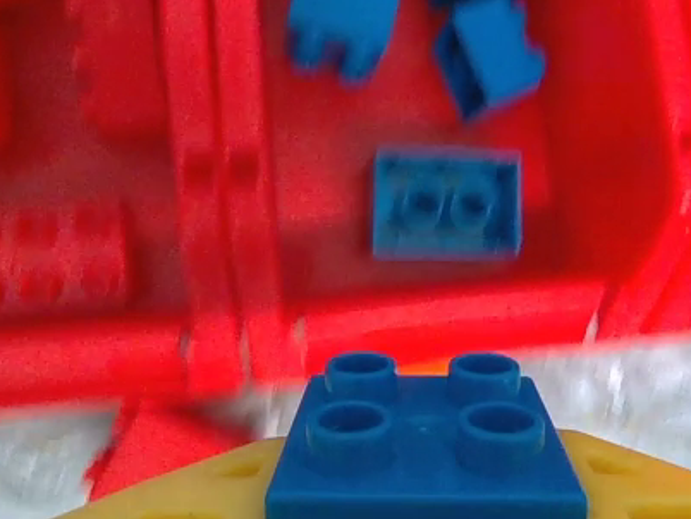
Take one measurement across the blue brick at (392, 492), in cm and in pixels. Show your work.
Actual size ≈ 2.9 cm
Edges: (269, 492), (581, 492)
Size in pixels = 581 − 269 = 312 px
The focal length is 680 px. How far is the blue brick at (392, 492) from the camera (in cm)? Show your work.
Depth = focal length × actual size ÷ size in pixels = 680 × 2.9 ÷ 312 = 6.3 cm
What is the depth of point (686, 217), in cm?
17.4
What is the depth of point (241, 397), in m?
0.22
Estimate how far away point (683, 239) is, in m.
0.18
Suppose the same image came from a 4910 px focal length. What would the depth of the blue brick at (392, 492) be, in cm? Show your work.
Depth = focal length × actual size ÷ size in pixels = 4910 × 2.9 ÷ 312 = 45.6 cm
